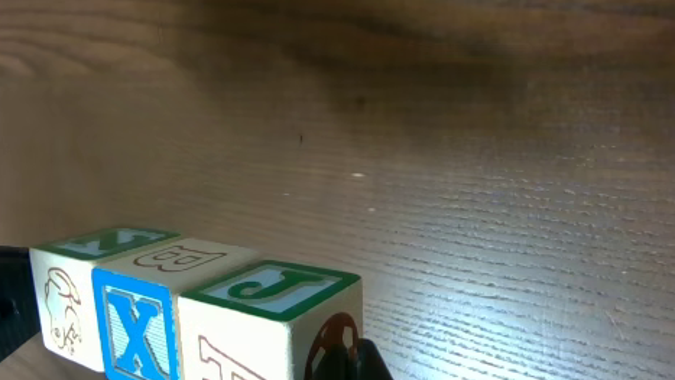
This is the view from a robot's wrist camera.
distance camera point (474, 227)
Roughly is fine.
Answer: That's 199 millimetres.
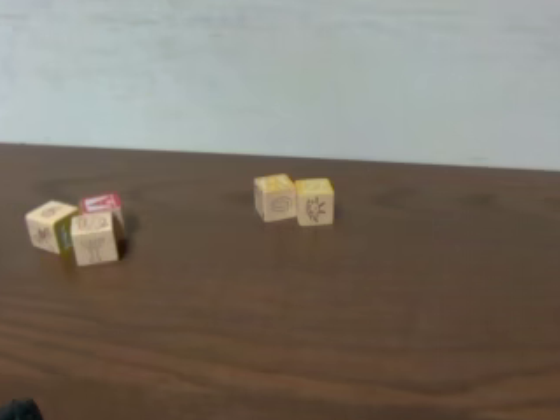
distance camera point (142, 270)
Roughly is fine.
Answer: That's 433 millimetres.
